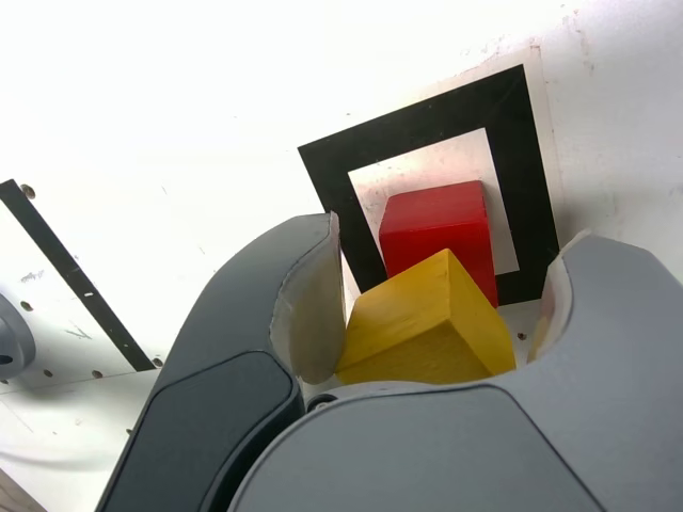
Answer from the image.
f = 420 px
What's the camera depth reading for the red cube at (438, 225)?
Options: 15 cm | 27 cm
Answer:
15 cm
I'd like the distance from the camera to the spot at (29, 233).
Options: 40 cm | 26 cm | 10 cm | 16 cm
Answer:
26 cm
Estimate depth: the spot at (610, 115).
Options: 16 cm | 8 cm
Answer:
16 cm
How far away from the viewer does the spot at (679, 299) sit?
Options: 3 cm | 7 cm | 2 cm | 5 cm
Answer:
7 cm
For this photo, is the spot at (42, 431) or the spot at (371, 81) closer to the camera?
Options: the spot at (371, 81) | the spot at (42, 431)
Answer:
the spot at (371, 81)
